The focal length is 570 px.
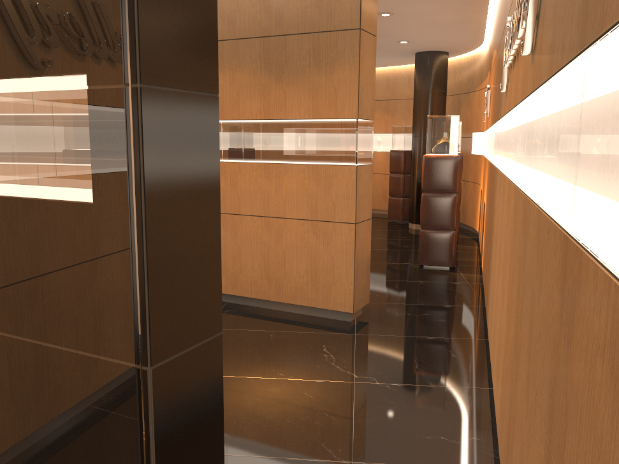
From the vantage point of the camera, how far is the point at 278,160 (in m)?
5.31

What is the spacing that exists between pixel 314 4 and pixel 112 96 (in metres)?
3.76

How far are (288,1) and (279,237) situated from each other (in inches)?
84.2

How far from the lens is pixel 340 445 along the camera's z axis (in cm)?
311

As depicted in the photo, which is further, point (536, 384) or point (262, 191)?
point (262, 191)

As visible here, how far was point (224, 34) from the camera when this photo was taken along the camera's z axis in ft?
17.6

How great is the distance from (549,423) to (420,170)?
9.59 meters

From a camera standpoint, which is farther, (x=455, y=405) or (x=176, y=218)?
(x=455, y=405)

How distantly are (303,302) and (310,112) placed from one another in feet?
5.83

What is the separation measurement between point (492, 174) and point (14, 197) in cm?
492

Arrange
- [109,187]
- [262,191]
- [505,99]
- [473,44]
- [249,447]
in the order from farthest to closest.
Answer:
[473,44] > [262,191] > [505,99] > [249,447] > [109,187]

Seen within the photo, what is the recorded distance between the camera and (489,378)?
4.03 meters

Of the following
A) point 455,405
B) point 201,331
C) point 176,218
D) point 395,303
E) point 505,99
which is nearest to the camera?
point 176,218

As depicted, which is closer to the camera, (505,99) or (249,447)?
(249,447)

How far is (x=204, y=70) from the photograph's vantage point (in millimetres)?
1922

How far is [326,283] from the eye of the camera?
5253 mm

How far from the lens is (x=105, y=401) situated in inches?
63.9

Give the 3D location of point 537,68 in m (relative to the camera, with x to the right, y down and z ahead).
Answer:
(0.84, -0.61, 2.10)

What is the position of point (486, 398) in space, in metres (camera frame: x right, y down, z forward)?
(1.16, 1.09, 3.71)

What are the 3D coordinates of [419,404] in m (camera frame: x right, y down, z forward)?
(0.70, 1.10, 3.61)

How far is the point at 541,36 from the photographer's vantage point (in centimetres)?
201

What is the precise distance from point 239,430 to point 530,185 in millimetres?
2132

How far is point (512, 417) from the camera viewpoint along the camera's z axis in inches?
90.7
